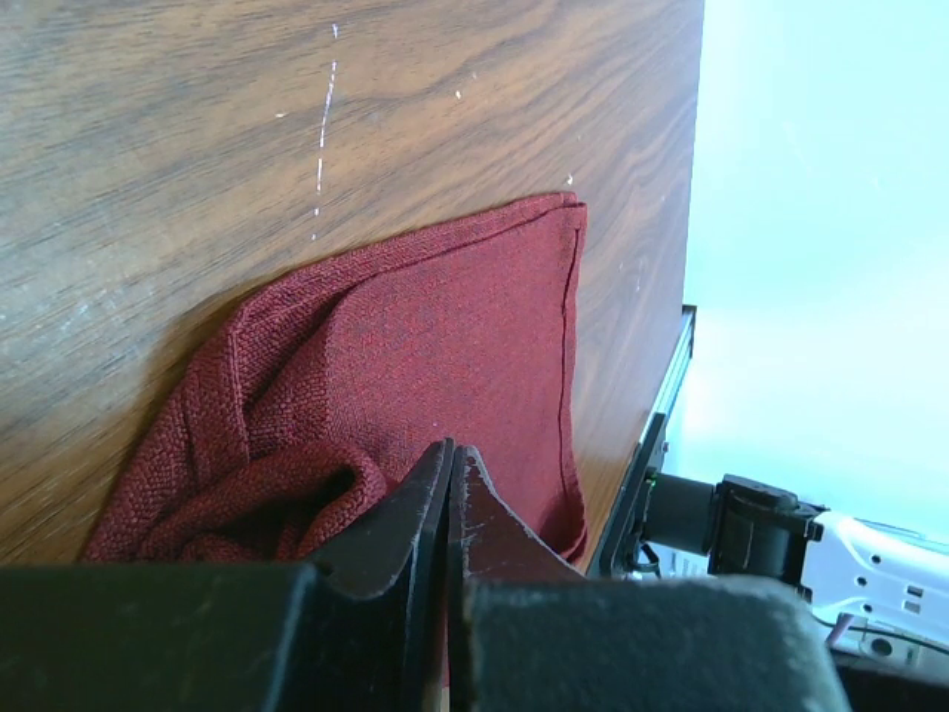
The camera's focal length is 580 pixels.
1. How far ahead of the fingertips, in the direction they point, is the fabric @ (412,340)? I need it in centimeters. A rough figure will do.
The fabric @ (412,340) is 3 cm ahead.
